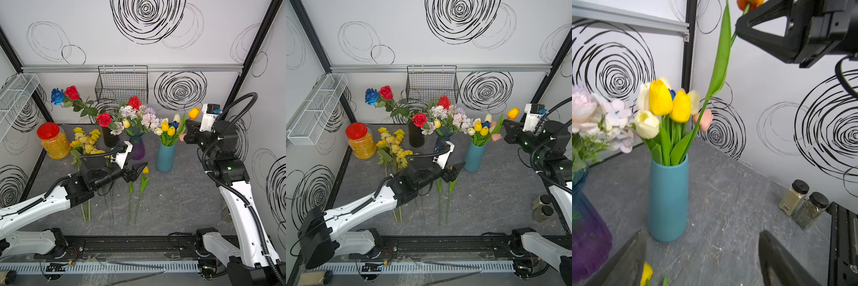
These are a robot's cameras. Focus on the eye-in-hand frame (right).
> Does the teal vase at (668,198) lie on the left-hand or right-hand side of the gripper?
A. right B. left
B. left
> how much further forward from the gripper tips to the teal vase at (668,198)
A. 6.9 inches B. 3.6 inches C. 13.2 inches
A. 6.9 inches
